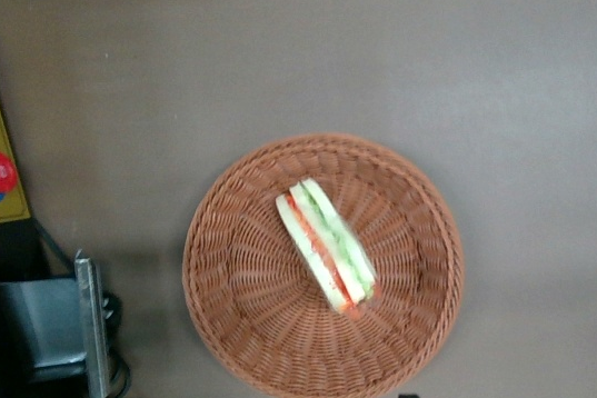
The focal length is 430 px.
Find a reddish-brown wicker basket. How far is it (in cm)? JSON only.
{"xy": [262, 315], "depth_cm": 50.3}
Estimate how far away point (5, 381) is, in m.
0.41
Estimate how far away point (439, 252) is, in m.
0.45
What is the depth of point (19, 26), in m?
0.45
